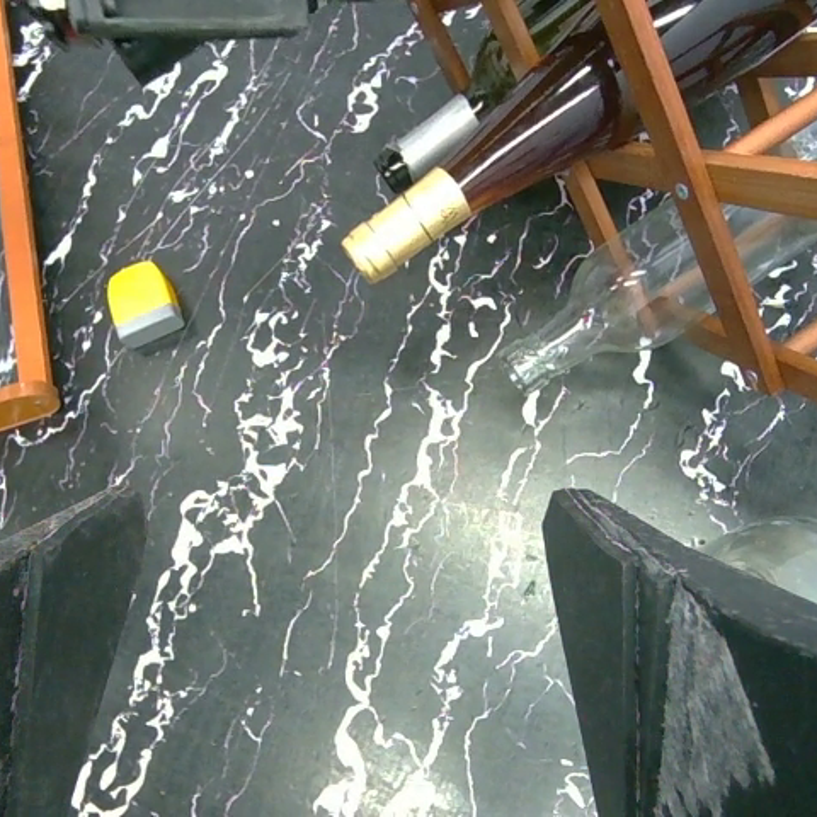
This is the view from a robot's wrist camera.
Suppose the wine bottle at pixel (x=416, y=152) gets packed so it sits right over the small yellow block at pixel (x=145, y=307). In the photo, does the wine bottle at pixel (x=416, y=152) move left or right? Left
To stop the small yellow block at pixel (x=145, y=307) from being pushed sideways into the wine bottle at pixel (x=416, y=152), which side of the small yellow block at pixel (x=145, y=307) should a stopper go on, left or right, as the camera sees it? Right
